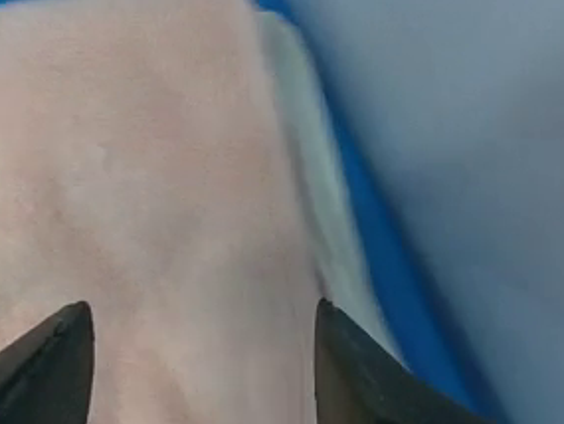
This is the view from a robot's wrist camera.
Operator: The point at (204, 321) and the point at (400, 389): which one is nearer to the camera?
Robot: The point at (400, 389).
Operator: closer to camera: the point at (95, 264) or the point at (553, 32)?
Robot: The point at (553, 32).
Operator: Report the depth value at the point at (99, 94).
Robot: About 8.8 inches.
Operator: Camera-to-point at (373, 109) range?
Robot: About 9.7 inches.
